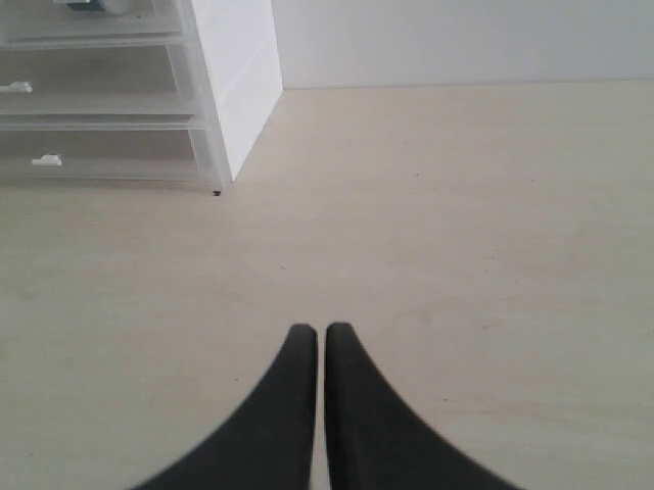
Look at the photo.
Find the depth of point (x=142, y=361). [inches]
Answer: 13.5 inches.
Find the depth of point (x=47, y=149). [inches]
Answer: 20.7 inches.
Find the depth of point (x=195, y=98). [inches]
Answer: 18.2 inches.
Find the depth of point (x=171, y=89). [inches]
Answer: 18.1 inches.
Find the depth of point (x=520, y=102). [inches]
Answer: 24.2 inches.
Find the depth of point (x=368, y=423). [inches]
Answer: 3.0 inches.
